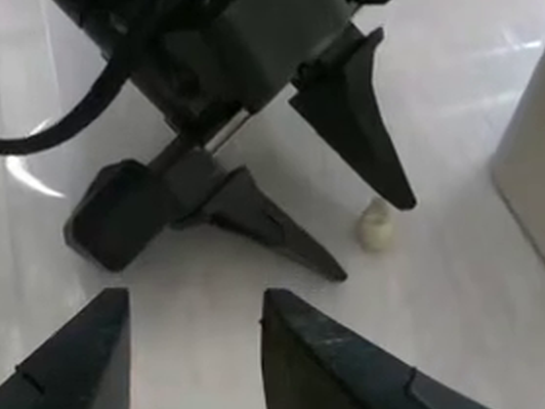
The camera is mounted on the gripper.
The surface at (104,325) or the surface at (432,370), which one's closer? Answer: the surface at (104,325)
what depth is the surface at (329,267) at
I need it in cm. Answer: 28.4 cm
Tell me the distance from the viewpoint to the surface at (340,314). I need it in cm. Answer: 28.5 cm
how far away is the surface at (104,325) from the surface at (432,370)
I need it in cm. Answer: 21.7 cm
